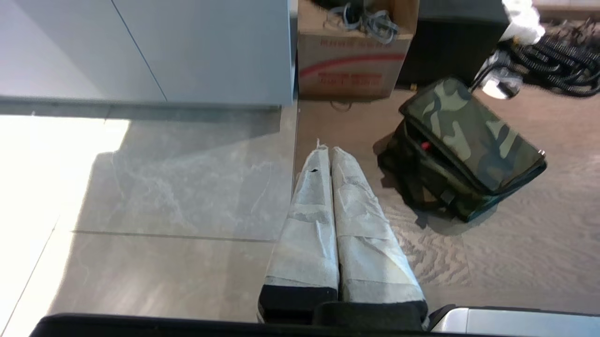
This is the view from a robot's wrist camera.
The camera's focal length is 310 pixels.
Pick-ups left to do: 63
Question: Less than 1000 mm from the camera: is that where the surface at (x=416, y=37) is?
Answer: Yep.

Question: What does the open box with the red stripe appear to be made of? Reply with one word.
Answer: Cardboard

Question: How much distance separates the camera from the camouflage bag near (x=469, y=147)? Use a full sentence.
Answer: Seen from the camera, the camouflage bag near (x=469, y=147) lies at a depth of 683 mm.

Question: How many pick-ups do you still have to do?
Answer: I still have 63 pick-ups to do.

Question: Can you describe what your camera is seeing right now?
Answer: I'm looking down past two pale, tape-wrapped gripper fingers at a floor that is part grey tile and part brown wood-look, with a camouflage bag, a cardboard box and some cables on it.

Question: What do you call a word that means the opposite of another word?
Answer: An antonym

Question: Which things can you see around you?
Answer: I can see a camouflage bag, a cardboard box, a black box-like object, cables, a pale cabinet and my gripper fingers.

